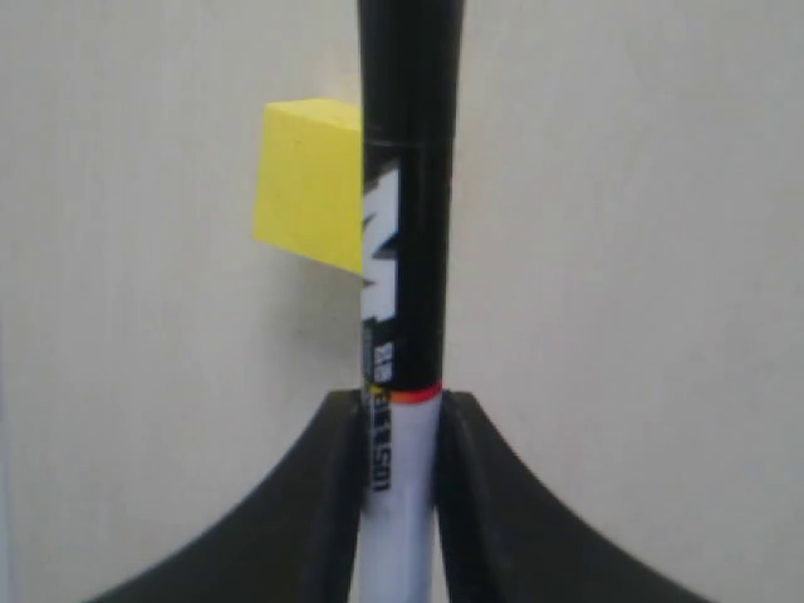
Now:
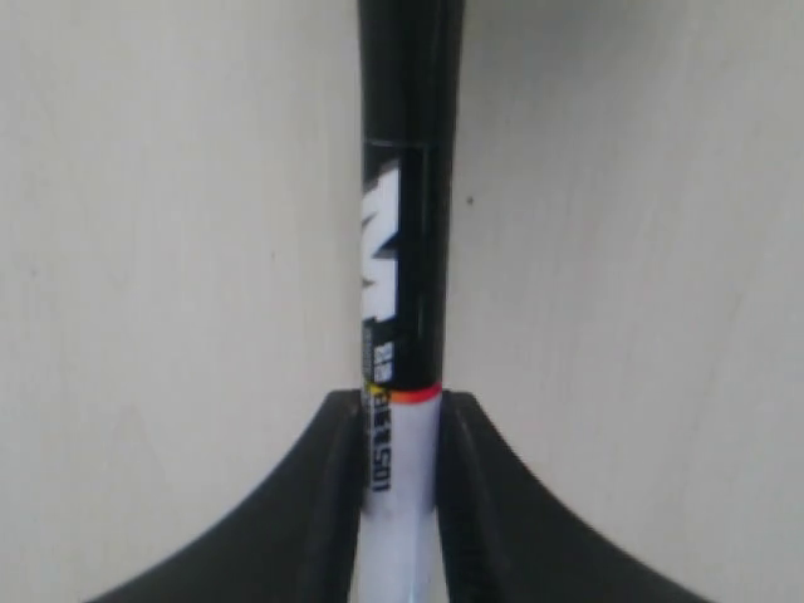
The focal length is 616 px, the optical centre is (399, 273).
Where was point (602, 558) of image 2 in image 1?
on the gripper
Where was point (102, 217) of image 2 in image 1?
[203, 297]
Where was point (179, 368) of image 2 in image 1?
[219, 361]
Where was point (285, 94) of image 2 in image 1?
[279, 273]
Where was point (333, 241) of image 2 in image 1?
[287, 327]
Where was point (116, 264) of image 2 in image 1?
[204, 315]
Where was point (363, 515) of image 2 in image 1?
moved
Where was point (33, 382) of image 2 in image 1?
[157, 353]
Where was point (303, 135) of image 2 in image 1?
[282, 288]
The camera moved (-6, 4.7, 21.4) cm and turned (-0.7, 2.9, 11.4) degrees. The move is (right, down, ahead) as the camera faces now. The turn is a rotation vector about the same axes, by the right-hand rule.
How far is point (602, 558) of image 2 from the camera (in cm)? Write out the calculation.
Match in image 1: it moves with the camera, so can't triangulate
Depth by eye ≈ 6.7 cm
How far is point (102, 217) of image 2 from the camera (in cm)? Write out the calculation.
Match in image 1: (203, 297)
Lens distortion: small
Without the rotation = (203, 297) rotated by (0.7, -2.9, -11.4) degrees = (177, 332)
Parallax in y = 332 - 217 = 115 px
Pixels from centre = 332 - 273 = 59 px
Depth = (focal length · move down - pixels from centre · move ahead) / parallax = (616 · 4.7 - 59 · 21.4) / 115 = (2895.2 - 1262.6) / 115 = 1632.6 / 115 = 14.2 cm
